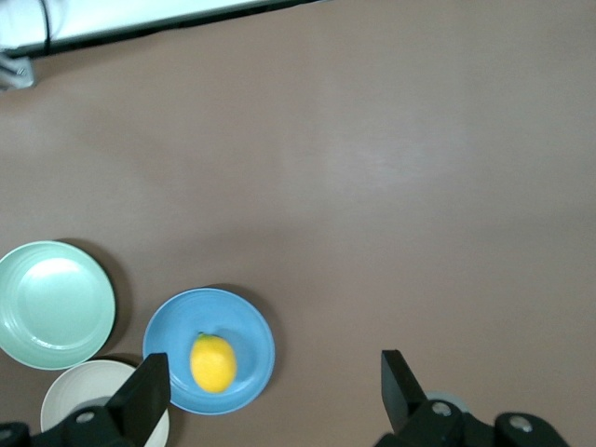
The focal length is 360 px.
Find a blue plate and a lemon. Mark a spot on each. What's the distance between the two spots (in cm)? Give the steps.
Blue plate: pixel (218, 312), depth ≈ 55.7 cm
Lemon: pixel (211, 353), depth ≈ 50.9 cm
Offset across the image ≈ 4.7 cm
Depth offset = 55.7 - 50.9 = 4.8 cm
Straight-line distance = √(offset across the image² + depth offset²) = √(4.7² + 4.8²) = 6.7 cm
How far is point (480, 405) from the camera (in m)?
0.566
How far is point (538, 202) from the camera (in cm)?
54.1
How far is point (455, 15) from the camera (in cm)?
52.6
